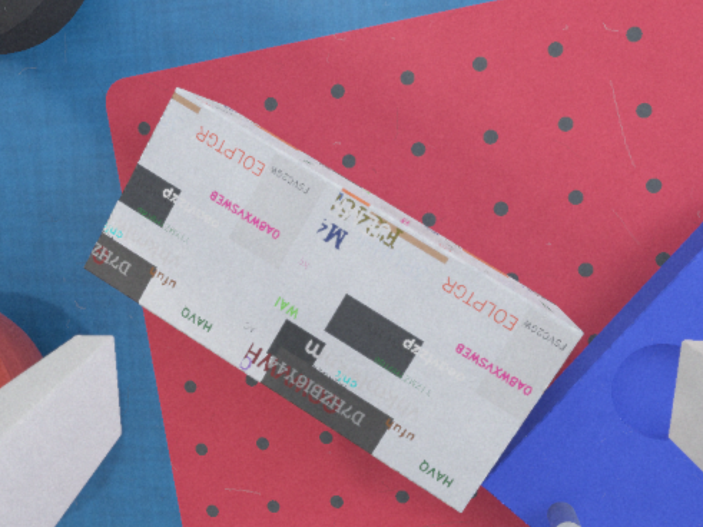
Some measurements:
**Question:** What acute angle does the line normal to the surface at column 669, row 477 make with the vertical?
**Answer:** 0°

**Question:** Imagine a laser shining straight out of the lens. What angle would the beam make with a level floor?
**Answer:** 78°

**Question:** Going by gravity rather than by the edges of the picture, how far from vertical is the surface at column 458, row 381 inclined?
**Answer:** 90°

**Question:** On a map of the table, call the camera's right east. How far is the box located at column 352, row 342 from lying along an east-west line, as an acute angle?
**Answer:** 31°

